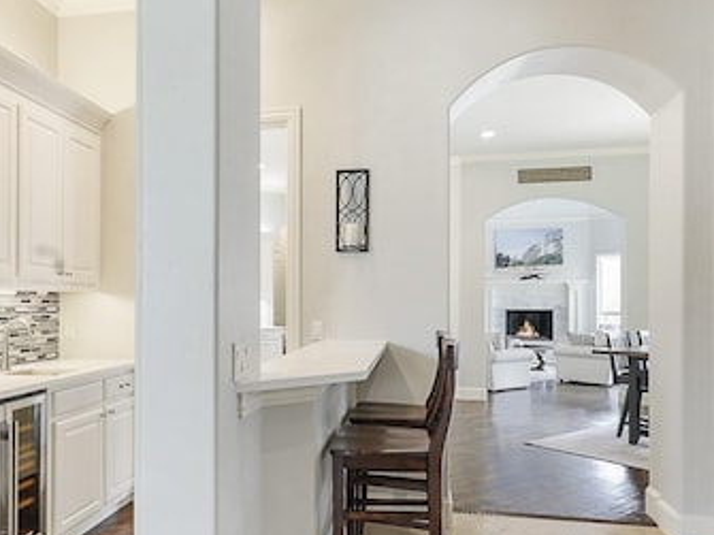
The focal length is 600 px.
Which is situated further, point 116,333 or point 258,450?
point 116,333

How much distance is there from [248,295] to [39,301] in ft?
7.71

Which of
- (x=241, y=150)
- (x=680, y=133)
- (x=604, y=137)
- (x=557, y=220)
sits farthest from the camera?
(x=557, y=220)

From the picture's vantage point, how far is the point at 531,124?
6859mm

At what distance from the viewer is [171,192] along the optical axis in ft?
5.04

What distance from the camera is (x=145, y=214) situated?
1.54 m

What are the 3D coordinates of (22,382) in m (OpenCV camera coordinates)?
(-1.52, 0.52, 2.56)

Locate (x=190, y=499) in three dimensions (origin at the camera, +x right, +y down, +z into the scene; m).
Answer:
(-0.43, 0.60, 1.47)

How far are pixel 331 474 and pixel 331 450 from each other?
9.5 inches

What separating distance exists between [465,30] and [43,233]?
2607 mm

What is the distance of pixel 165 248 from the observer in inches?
60.1

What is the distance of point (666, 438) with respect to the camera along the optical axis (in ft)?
11.4

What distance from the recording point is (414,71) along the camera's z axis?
356cm

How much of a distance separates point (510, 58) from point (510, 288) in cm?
983

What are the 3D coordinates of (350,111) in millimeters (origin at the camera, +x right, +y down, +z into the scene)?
(-59, -899, 3573)

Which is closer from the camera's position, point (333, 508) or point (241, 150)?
point (241, 150)

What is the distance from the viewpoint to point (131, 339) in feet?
11.9

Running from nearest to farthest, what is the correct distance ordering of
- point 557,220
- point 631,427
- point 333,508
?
1. point 333,508
2. point 631,427
3. point 557,220

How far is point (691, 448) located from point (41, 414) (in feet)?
10.9

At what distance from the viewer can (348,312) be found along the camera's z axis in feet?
11.5

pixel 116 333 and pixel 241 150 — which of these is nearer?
pixel 241 150

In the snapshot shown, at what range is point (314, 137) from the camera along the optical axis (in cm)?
359

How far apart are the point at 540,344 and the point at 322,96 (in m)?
8.81
